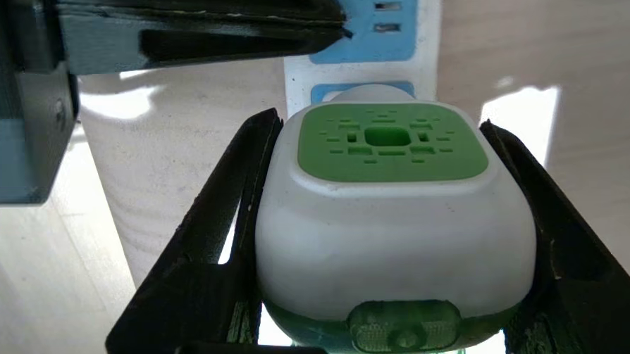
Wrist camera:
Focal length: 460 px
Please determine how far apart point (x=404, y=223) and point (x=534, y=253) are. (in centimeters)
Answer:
2.5
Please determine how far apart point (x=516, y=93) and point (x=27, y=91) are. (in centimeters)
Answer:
17.2
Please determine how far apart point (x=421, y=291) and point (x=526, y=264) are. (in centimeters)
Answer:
1.9
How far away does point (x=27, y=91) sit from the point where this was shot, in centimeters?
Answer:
12.1
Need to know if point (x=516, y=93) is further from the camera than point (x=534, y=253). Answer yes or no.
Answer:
Yes
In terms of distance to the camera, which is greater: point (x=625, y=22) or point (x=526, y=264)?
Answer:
point (x=625, y=22)
